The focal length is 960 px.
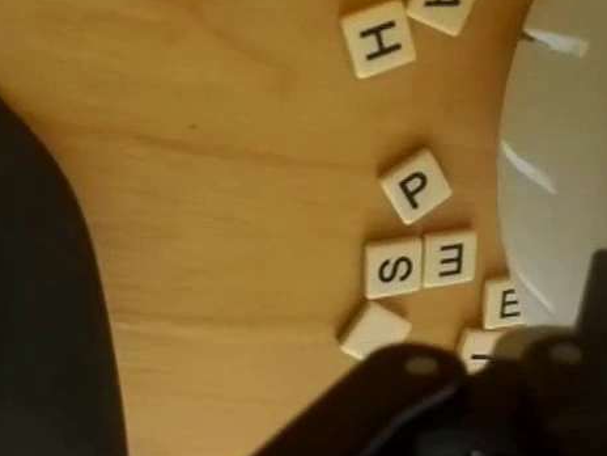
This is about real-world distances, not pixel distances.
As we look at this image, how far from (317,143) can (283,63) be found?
0.088 feet

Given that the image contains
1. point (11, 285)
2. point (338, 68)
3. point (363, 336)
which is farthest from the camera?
point (363, 336)

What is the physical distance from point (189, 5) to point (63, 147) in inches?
1.98

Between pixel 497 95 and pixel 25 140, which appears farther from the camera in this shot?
pixel 497 95

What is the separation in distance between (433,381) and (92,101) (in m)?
0.174

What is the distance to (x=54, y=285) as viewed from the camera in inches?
10.20

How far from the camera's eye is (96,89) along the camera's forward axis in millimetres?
267

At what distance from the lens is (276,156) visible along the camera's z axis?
0.945 feet

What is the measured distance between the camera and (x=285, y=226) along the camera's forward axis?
298 millimetres

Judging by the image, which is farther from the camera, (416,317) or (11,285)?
(416,317)

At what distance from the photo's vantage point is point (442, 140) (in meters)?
0.301

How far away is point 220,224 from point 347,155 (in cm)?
4.3

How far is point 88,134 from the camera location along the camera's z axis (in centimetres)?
27.1

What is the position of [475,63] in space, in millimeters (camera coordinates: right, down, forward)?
(53, -51, 294)

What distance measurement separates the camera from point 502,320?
0.332 metres

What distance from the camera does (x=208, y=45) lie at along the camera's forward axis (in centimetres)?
27.0

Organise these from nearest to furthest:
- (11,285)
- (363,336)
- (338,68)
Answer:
(11,285) → (338,68) → (363,336)

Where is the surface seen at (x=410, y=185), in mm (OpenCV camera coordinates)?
(34, -13, 301)

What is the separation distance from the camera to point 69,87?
0.265m

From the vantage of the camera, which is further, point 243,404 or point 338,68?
point 243,404

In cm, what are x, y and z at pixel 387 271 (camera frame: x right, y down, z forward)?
(2.7, 1.4, 31.0)

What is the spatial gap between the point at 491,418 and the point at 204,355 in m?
0.201

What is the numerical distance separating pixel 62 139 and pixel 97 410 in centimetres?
7.1
